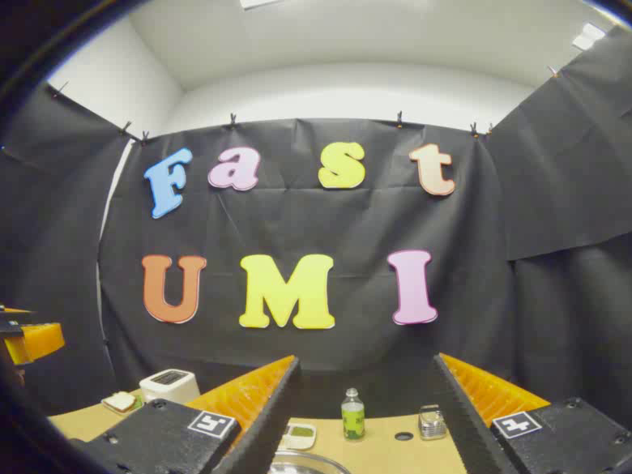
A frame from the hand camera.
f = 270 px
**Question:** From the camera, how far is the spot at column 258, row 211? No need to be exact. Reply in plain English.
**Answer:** The scene depth at the spot at column 258, row 211 is 1.06 m.

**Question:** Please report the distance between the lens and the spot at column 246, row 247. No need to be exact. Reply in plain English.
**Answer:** From where the picture was taken, the spot at column 246, row 247 is about 1.02 m away.

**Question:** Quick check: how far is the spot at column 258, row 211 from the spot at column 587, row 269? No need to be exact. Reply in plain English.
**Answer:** The real-world distance between the spot at column 258, row 211 and the spot at column 587, row 269 is approximately 1.19 m.

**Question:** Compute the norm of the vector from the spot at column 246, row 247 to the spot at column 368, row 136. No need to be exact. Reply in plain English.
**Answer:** distance from the spot at column 246, row 247 to the spot at column 368, row 136 is roughly 0.79 m

